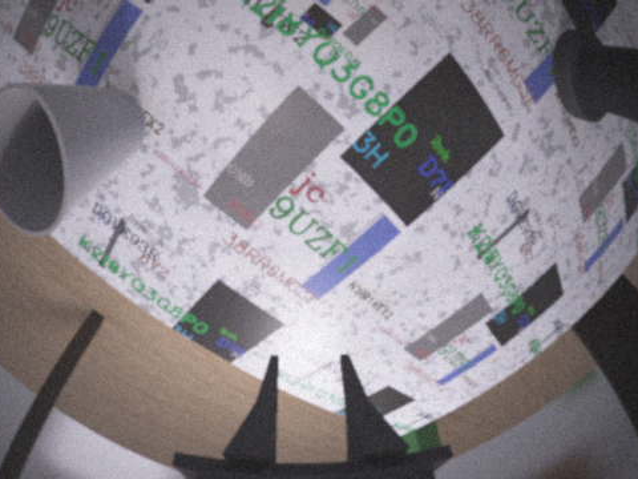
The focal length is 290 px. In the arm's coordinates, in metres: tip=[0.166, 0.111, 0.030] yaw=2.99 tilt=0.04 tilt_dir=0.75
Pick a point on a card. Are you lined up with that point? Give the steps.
Card: at (348, 23)
Going straight down, the gripper lands at: (306, 238)
Error right in the picture ≈ 0.025 m
Error up in the picture ≈ 0.167 m
Picture right, in the arm's axes = (cos(yaw), sin(yaw)) = (cos(2.99), sin(2.99)) = (-0.989, 0.151)
Picture up, in the arm's axes = (-sin(yaw), cos(yaw)) = (-0.151, -0.989)
Move = error right × picture right + error up × picture up = 0.025 × (-0.989, 0.151) + 0.167 × (-0.151, -0.989) = (-0.050, -0.161) m
New position = tip + move = (0.166, 0.111) + (-0.050, -0.161) = (0.116, -0.050) m
Length of the move = √((-0.050)² + (-0.161)²) = 0.169 m
Lined up (within 0.02 m)? 0.169 ≥ 0.02, so no
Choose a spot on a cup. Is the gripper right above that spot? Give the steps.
Cup: at (35, 151)
Going straight down, the gripper lands at: (306, 238)
Error right in the picture ≈ -0.191 m
Error up in the picture ≈ 0.099 m
Picture right, in the arm's axes = (cos(yaw), sin(yaw)) = (cos(2.99), sin(2.99)) = (-0.989, 0.151)
Picture up, in the arm's axes = (-sin(yaw), cos(yaw)) = (-0.151, -0.989)
Move = error right × picture right + error up × picture up = -0.191 × (-0.989, 0.151) + 0.099 × (-0.151, -0.989) = (0.174, -0.127) m
New position = tip + move = (0.166, 0.111) + (0.174, -0.127) = (0.340, -0.016) m
Length of the move = √(0.174² + (-0.127)²) = 0.215 m
Lined up (within 0.02 m)? 0.215 ≥ 0.02, so no
